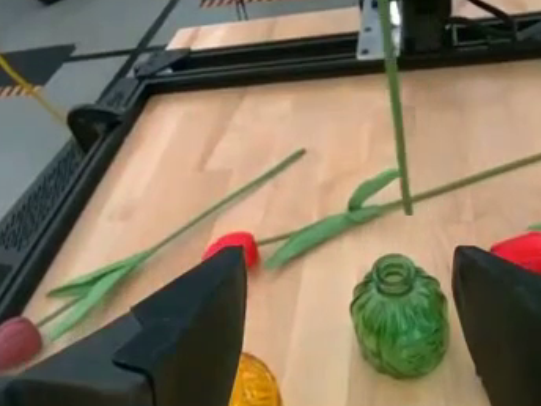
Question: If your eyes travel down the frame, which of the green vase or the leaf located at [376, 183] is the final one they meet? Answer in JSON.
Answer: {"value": "the green vase"}

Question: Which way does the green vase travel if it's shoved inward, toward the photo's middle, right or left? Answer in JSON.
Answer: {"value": "left"}

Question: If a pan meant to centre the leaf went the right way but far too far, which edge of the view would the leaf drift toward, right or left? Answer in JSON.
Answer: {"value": "left"}

